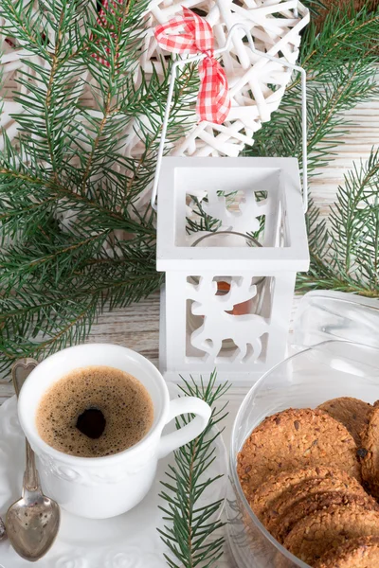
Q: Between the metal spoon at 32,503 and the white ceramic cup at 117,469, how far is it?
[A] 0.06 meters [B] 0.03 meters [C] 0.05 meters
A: [A] 0.06 meters
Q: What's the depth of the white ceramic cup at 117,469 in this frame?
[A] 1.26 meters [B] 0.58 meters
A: [B] 0.58 meters
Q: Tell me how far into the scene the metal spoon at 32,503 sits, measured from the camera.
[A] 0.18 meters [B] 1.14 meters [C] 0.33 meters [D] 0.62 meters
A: [D] 0.62 meters
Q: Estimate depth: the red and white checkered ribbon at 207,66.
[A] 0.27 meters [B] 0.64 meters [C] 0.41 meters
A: [B] 0.64 meters
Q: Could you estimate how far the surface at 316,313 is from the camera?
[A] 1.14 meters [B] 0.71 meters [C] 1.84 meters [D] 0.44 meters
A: [B] 0.71 meters
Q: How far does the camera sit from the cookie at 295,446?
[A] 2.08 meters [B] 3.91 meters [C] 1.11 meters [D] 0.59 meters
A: [D] 0.59 meters
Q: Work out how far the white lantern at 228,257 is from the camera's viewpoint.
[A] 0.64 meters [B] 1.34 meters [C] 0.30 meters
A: [A] 0.64 meters
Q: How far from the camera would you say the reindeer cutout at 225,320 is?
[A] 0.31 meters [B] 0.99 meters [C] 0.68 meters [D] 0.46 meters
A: [C] 0.68 meters
